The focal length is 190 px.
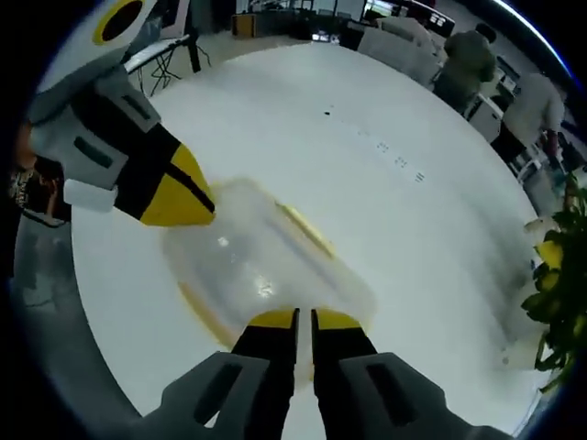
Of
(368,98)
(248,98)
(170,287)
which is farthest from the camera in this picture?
(368,98)

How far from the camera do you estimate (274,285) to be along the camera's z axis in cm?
20.1

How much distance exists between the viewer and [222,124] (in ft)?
0.978

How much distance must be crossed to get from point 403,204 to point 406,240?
0.056 m

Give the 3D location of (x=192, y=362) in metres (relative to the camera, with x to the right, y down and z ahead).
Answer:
(-0.123, 0.157, 0.150)

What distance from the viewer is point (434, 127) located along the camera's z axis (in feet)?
1.240

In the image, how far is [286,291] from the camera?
0.200m

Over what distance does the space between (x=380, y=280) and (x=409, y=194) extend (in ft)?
0.480

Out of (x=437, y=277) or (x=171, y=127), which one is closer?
(x=437, y=277)

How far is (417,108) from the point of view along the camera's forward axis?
412mm

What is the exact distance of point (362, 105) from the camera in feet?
1.189

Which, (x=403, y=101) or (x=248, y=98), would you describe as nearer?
(x=248, y=98)

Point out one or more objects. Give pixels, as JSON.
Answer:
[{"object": "table", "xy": [173, 46]}]

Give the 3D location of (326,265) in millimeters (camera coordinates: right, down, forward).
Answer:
(29, 48, 214)

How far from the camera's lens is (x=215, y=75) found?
40.2 centimetres

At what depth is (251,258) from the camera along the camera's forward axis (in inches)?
8.29

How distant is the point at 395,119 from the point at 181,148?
0.429 m

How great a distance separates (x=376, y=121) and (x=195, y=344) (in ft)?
1.551
